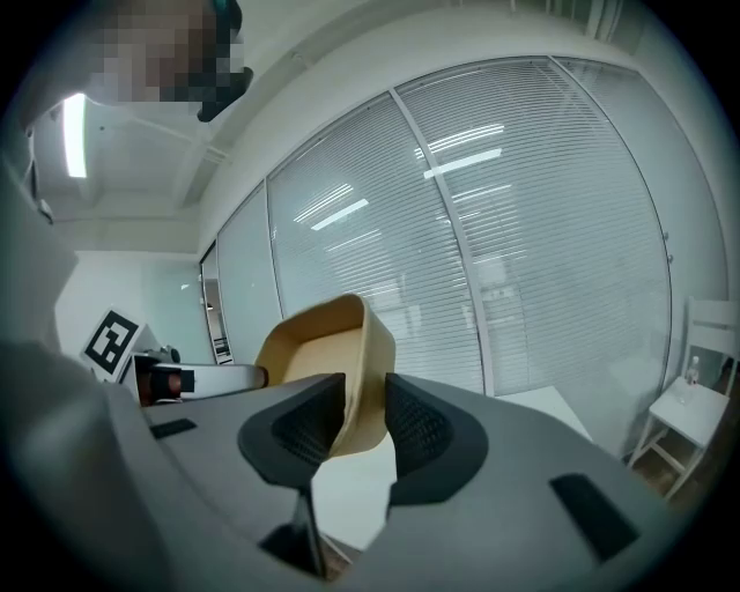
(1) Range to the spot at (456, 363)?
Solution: Somewhere near 649 mm.
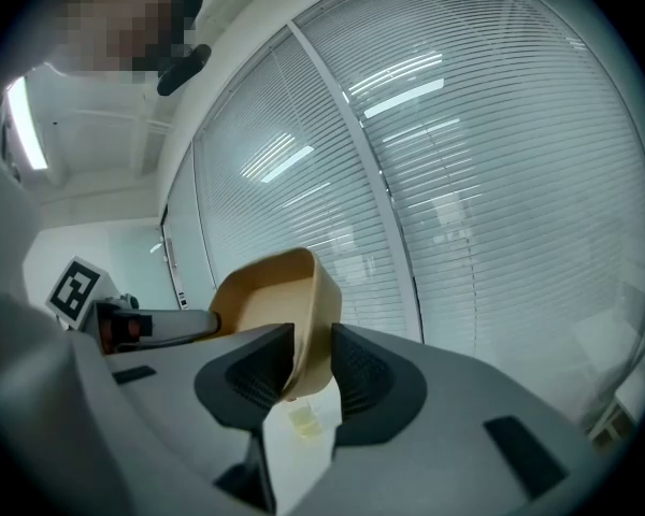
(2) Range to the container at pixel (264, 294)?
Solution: Somewhere near 159 mm.
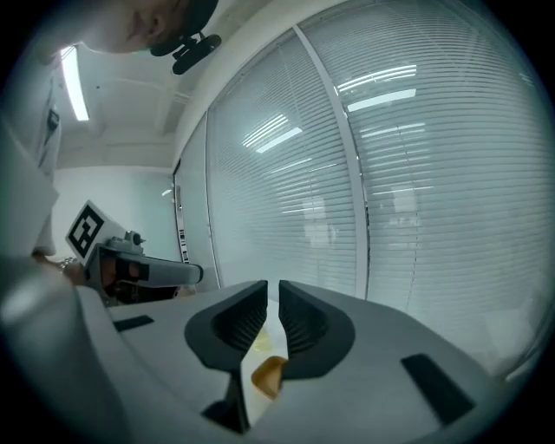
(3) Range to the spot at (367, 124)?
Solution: Somewhere near 321 mm.
